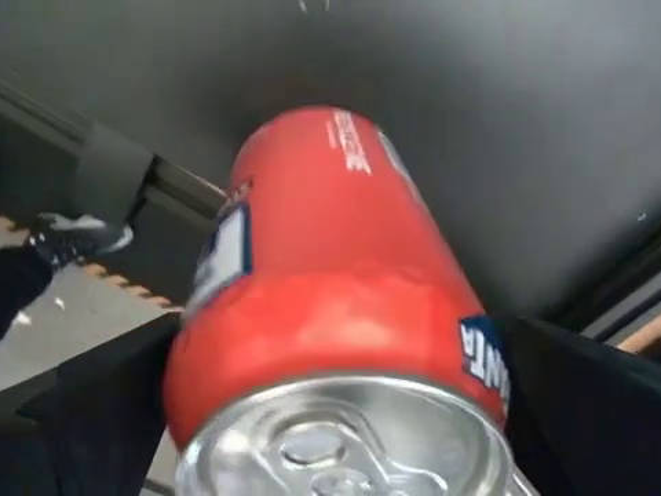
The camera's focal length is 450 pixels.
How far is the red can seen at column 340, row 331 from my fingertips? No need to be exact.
around 4 cm
